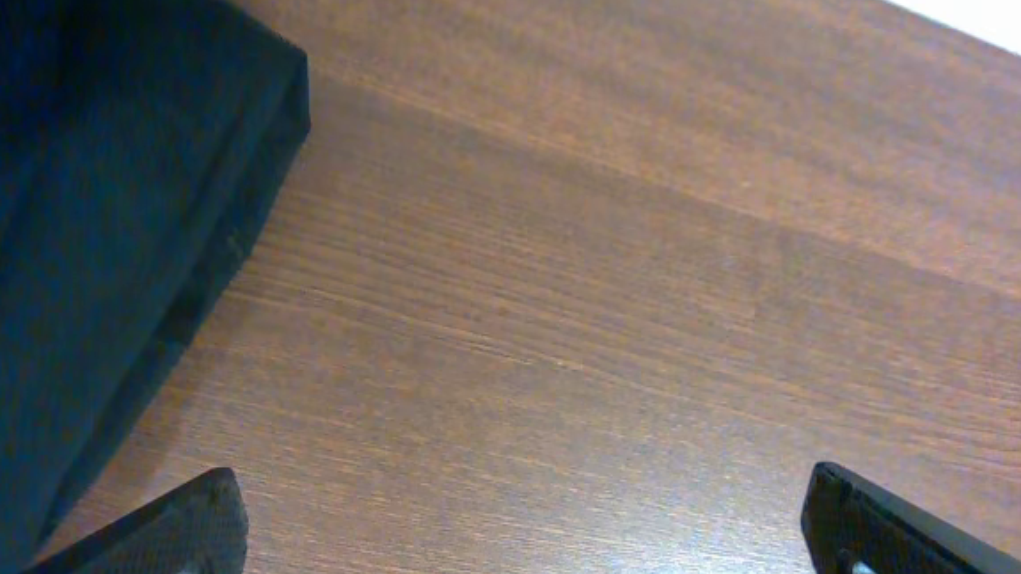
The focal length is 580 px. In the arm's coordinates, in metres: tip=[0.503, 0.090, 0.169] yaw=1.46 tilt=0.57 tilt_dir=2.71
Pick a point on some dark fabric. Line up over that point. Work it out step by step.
Dark fabric: pixel (123, 176)
Spot straight below the gripper: (449, 396)
Offset right in the image ≈ -0.115 m
Offset up in the image ≈ 0.080 m
Image right, in the arm's axes = (cos(yaw), sin(yaw)) = (cos(1.46), sin(1.46)) = (0.111, 0.994)
Image up, in the arm's axes = (-sin(yaw), cos(yaw)) = (-0.994, 0.111)
Move = offset right * image right + offset up * image up = -0.115 * (0.111, 0.994) + 0.080 * (-0.994, 0.111) = (-0.092, -0.105) m
Goal = tip + move = (0.503, 0.090) + (-0.092, -0.105) = (0.411, -0.015) m
Length of the move = sqrt((-0.092)^2 + (-0.105)^2) = 0.140 m
Already lined up (within 0.02 m)? 0.140 >= 0.02, so no
